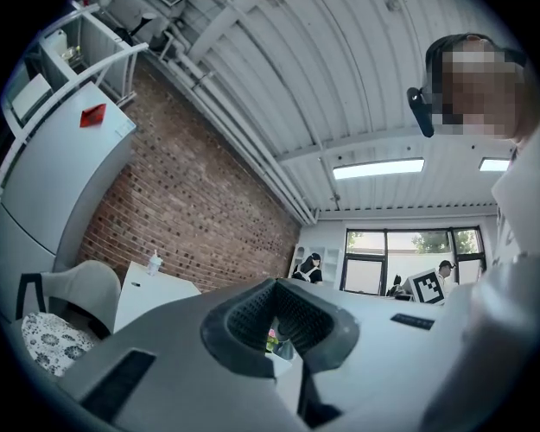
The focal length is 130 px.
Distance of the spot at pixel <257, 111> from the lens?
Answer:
1524 millimeters
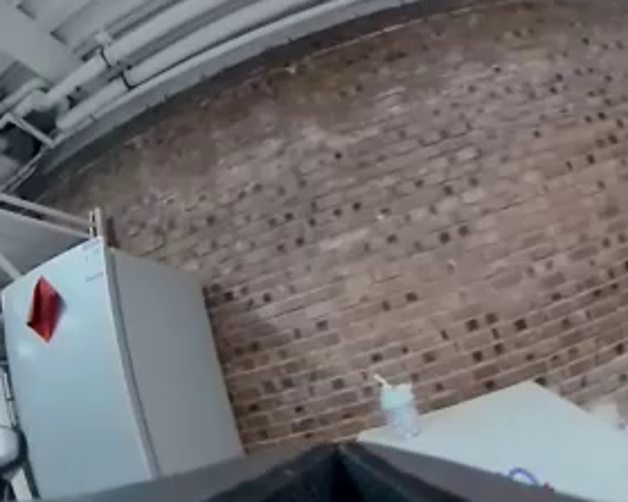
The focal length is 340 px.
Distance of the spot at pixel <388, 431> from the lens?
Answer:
985 millimeters
